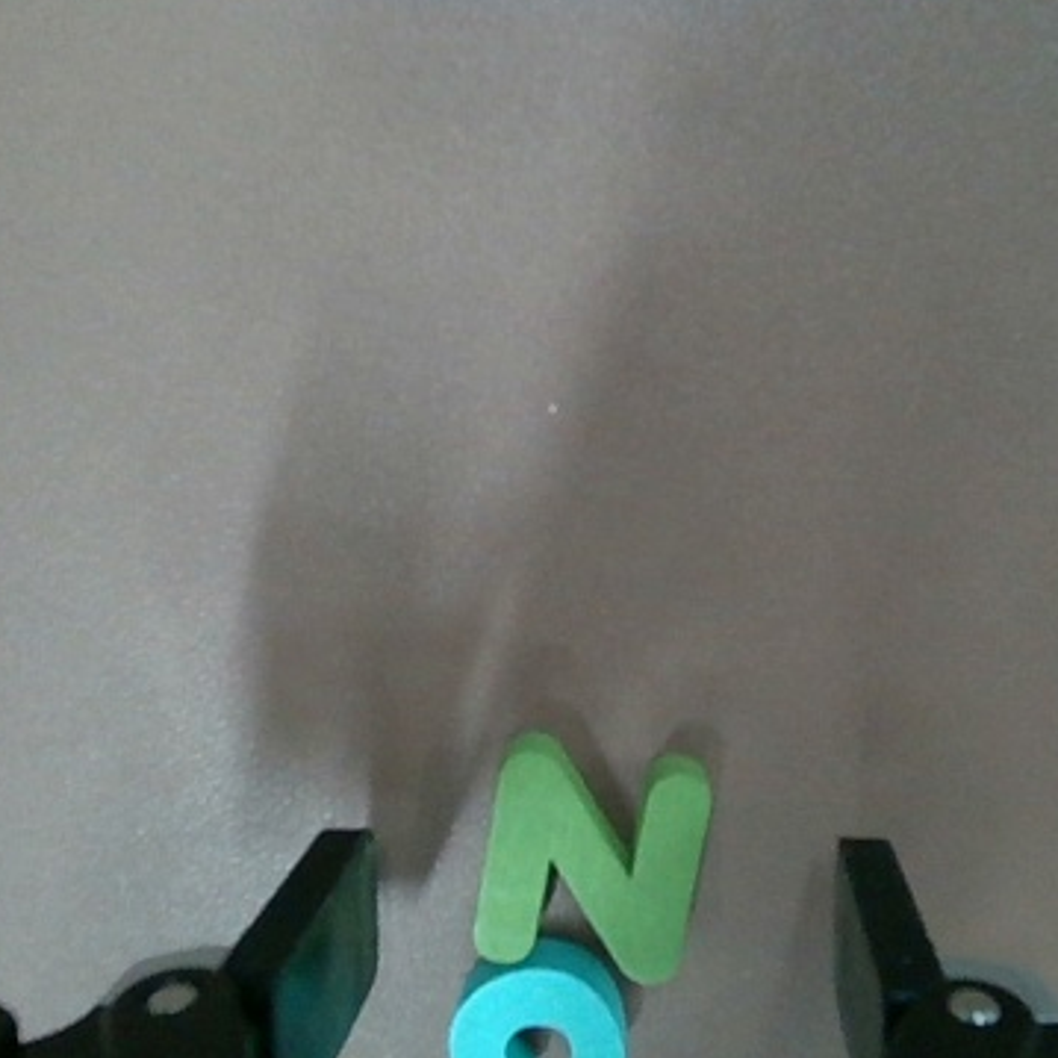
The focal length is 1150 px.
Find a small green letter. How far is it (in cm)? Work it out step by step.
Pixel: (552, 826)
Endpoints: (490, 844), (697, 875)
Apparent span = √((697 - 490)² + (875 - 844)²) = 209 px
Real span ≈ 2.9 cm
Distance = focal length × real span / apparent span = 1150 × 2.9 / 209 = 16.0 cm
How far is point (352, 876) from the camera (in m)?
0.147
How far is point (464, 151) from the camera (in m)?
0.148
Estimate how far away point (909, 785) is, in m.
0.165
